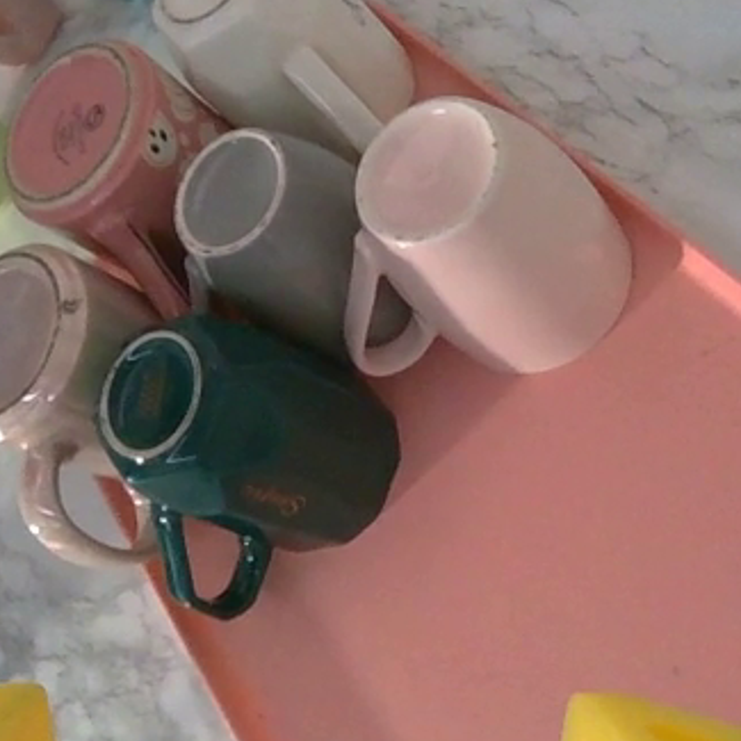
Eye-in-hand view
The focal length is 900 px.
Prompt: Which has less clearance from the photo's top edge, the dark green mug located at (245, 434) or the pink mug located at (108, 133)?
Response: the pink mug

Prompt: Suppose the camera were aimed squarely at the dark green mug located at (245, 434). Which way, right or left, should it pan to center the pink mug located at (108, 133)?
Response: left

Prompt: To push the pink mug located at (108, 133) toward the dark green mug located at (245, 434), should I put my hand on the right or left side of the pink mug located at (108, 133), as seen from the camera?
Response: left

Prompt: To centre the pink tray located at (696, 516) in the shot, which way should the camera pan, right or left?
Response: right

